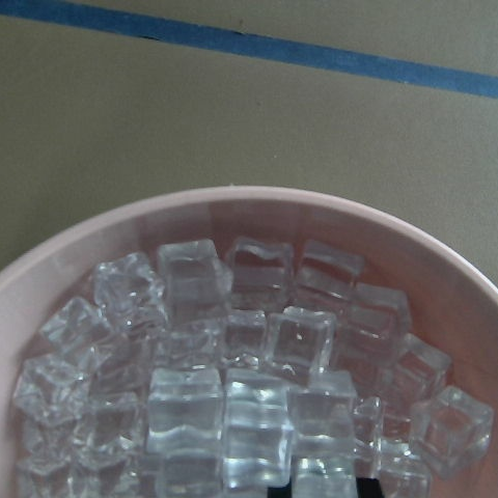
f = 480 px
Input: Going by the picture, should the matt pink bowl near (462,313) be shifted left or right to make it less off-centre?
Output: left
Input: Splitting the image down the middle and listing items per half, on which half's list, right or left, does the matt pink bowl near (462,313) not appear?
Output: left
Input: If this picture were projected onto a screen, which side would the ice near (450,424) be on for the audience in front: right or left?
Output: right
